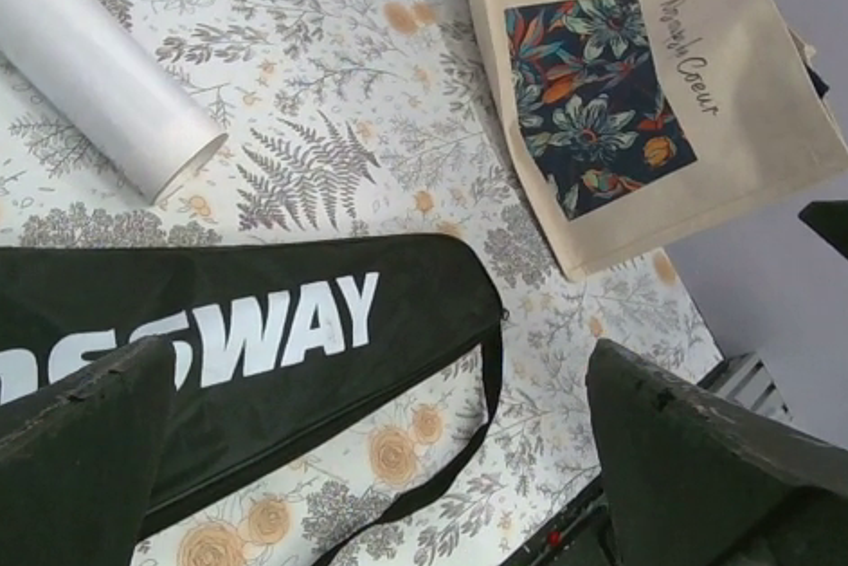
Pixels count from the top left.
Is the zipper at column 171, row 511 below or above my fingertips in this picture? below
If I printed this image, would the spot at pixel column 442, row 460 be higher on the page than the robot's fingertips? no
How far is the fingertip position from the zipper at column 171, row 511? approximately 0.273 metres
